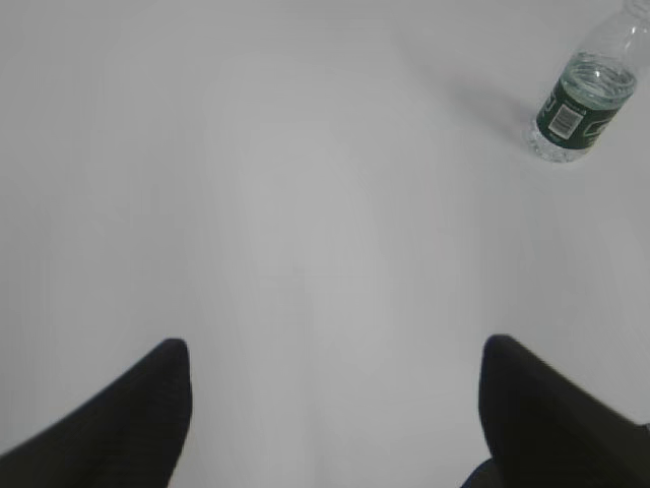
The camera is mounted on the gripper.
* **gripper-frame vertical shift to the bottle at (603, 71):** Up 0.046 metres
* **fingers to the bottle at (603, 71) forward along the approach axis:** 0.338 metres
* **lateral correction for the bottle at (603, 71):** Right
